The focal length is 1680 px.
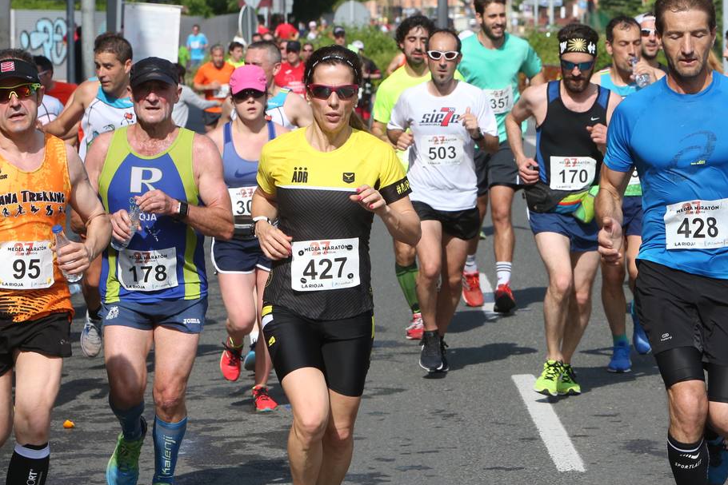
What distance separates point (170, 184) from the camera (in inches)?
264

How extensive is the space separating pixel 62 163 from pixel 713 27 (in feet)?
7.78

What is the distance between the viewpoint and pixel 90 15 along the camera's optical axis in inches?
968

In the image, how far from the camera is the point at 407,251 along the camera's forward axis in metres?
10.5

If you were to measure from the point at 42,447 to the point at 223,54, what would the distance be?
24.5 metres

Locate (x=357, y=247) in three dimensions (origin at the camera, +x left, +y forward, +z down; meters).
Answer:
(0.02, 5.99, 0.02)

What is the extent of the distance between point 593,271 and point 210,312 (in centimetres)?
400

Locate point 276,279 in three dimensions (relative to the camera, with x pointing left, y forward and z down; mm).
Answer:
(314, 6016, 132)

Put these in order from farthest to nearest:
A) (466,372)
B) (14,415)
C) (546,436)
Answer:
1. (466,372)
2. (546,436)
3. (14,415)

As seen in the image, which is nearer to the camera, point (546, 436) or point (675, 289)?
point (675, 289)

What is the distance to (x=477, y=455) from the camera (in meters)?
7.76

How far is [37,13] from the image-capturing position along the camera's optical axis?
1760 inches

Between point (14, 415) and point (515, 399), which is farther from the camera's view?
point (515, 399)

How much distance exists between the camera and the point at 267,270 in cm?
894

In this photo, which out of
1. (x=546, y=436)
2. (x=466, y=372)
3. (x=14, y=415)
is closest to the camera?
(x=14, y=415)

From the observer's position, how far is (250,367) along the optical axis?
990 centimetres

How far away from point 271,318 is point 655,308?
4.45ft

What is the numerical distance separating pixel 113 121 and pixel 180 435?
3274 mm

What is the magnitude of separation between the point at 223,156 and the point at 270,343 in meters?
3.13

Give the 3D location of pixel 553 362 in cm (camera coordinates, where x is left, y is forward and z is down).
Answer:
(-102, 911, 65)

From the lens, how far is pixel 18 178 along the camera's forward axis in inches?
232

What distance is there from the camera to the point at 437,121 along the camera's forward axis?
33.9 feet

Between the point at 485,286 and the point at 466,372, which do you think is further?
the point at 485,286
